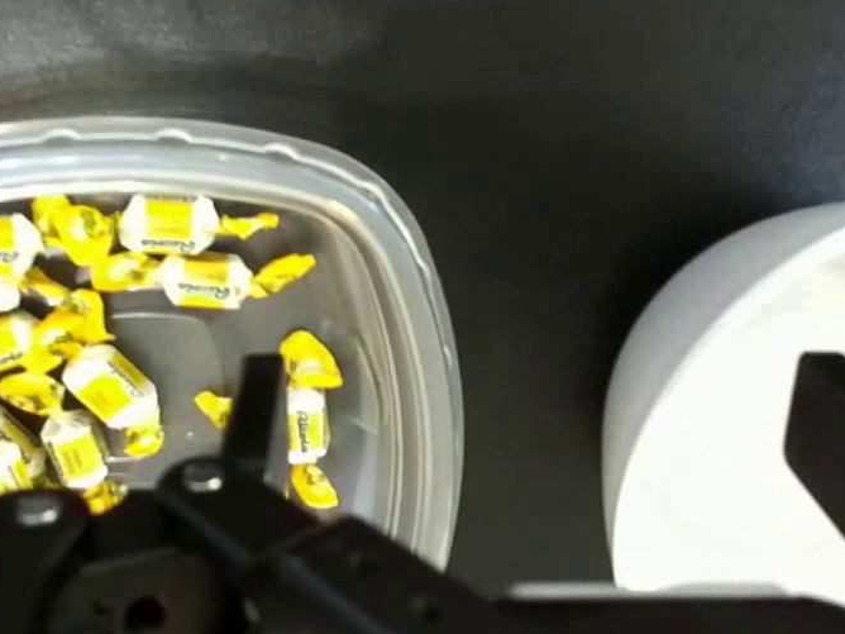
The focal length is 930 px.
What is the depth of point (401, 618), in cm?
8.5
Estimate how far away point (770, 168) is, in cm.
28.0
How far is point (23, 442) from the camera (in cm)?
27.1
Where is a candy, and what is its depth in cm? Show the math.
Pixel: (172, 223)
Edges: (118, 223), (277, 223)
Size in the image = 277 - 118 = 159 px
Physical size ≈ 4.3 cm
Distance = focal length × physical size / size in the image = 930 × 4.3 / 159 = 25.2 cm
